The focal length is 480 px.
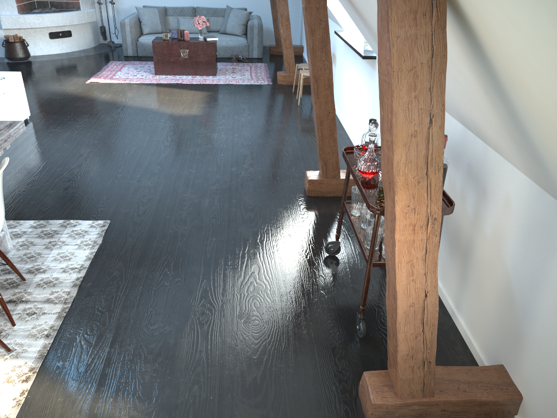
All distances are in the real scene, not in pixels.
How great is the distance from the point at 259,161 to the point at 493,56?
3.23 meters

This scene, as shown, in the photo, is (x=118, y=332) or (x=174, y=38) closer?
(x=118, y=332)

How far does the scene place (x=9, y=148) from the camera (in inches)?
178

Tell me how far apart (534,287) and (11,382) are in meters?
2.23

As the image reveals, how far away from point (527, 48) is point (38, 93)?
6393mm

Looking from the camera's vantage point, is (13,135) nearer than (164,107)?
Yes

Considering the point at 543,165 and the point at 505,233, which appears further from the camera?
the point at 505,233

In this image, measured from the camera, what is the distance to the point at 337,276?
289cm

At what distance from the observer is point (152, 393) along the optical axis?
210cm

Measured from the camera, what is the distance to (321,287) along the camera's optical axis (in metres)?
2.79

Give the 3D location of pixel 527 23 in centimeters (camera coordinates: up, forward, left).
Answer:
(37, 95, -49)

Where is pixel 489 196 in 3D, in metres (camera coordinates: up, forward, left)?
(0.06, 2.20, -0.96)

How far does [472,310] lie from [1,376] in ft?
7.26

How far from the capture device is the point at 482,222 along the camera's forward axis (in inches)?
89.3

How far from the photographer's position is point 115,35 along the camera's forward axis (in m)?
9.27

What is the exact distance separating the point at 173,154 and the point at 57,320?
7.54 feet

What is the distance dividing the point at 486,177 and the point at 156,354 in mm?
1757

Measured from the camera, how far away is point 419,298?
5.52ft

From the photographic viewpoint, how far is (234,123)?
5352 mm

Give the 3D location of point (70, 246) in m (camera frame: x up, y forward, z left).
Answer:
(-0.24, 3.08, 1.33)

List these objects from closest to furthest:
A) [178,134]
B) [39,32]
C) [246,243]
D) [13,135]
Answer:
[13,135]
[246,243]
[178,134]
[39,32]

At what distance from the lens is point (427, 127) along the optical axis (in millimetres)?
1380

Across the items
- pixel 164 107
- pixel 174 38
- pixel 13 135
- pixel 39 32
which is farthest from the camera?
pixel 39 32
